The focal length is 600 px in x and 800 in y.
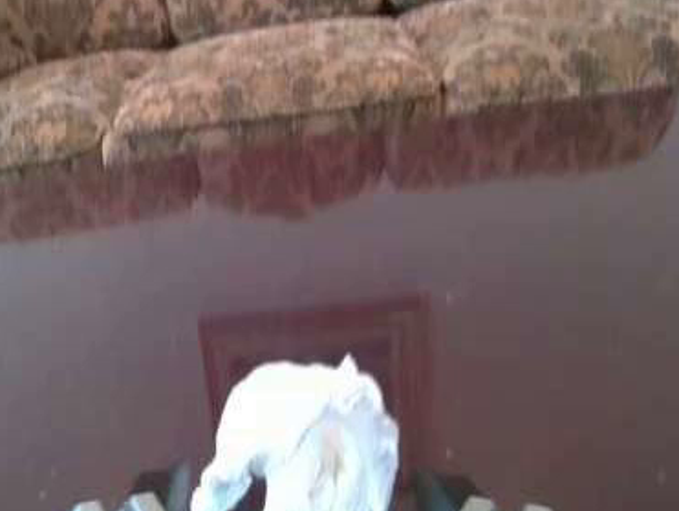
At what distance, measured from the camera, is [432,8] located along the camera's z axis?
4.615 ft

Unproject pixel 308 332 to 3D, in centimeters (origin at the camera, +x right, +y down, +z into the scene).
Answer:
(-1.8, 3.2, 33.3)

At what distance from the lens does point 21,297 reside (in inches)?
15.30

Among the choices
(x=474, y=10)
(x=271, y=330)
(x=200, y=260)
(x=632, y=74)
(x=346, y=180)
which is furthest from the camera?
(x=474, y=10)

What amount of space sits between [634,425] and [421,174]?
275 millimetres

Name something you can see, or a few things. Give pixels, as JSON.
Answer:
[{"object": "white crumpled paper wad", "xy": [302, 455]}]

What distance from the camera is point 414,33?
127.0cm

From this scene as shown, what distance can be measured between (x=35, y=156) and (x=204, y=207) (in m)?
0.624

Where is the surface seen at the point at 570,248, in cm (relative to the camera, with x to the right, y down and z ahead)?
(14.0, -0.3, 38.9)

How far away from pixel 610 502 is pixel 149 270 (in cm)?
30.1

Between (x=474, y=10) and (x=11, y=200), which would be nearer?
(x=11, y=200)

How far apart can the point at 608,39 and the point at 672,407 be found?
85.8 centimetres

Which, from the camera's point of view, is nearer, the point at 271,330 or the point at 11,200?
the point at 271,330

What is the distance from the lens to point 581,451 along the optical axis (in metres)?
0.251

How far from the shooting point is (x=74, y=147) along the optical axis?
0.963 meters

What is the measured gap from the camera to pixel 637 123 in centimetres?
55.7

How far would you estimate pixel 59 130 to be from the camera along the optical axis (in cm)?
98.5

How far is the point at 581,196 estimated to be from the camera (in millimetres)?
447
